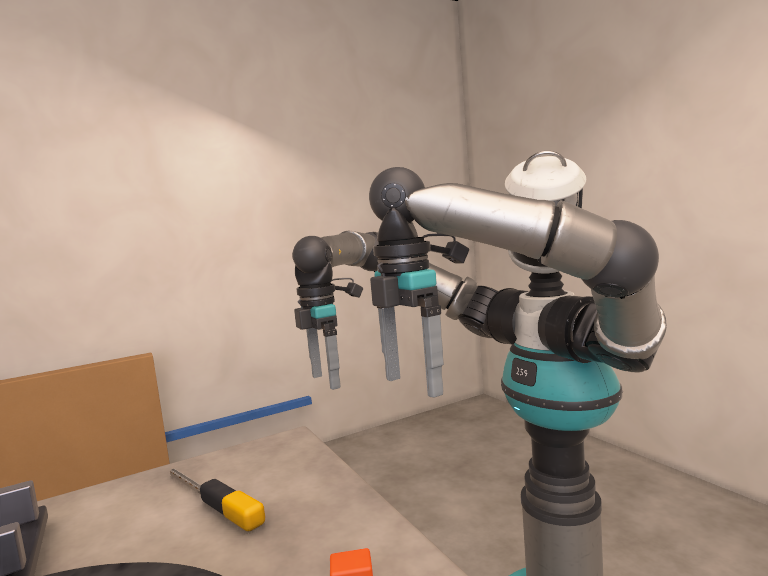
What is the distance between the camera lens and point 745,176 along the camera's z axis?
1.91 m

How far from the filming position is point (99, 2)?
2290 millimetres

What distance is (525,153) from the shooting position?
2875 mm

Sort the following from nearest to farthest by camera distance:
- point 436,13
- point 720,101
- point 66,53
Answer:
point 720,101 → point 66,53 → point 436,13

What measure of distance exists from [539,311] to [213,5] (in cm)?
243.0

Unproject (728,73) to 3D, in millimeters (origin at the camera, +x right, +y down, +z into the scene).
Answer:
(1310, -815, 1913)

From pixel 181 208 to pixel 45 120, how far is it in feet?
2.17

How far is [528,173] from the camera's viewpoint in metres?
0.86

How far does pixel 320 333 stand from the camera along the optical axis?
2.92m

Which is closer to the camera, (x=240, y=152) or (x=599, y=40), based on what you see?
(x=599, y=40)

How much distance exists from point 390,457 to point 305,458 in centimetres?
179.9

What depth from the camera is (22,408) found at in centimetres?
208.6

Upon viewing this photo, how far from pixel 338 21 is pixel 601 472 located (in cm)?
273.4

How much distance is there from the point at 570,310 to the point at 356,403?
2.34 meters

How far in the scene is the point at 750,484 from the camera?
6.741ft

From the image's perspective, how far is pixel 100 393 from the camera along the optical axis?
2218 millimetres

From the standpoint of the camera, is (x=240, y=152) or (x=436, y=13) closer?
(x=240, y=152)

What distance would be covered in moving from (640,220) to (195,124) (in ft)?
7.19

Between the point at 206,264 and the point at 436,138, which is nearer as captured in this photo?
the point at 206,264

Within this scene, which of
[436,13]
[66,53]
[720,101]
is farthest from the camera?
[436,13]

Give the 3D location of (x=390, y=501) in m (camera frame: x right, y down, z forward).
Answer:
(0.030, 0.970, 2.286)

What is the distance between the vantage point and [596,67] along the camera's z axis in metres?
2.40

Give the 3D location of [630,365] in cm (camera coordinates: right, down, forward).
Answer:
(39.2, 12.3, 79.9)
